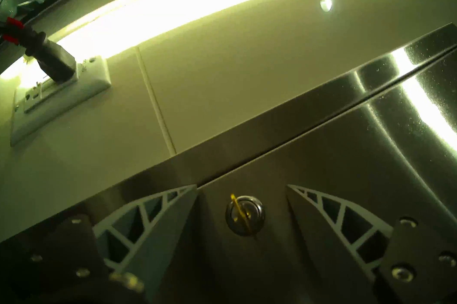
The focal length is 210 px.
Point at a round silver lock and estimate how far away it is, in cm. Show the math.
Location: (251, 206)
Edge pixels: (245, 195), (245, 236)
Span in the image = 236 - 195 = 41 px
Actual span ≈ 2.2 cm
Depth = focal length * actual span / span in the image = 210 * 2.2 / 41 = 11.3 cm
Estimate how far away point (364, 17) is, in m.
0.18
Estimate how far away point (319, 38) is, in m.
0.17
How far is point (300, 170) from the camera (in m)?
0.12
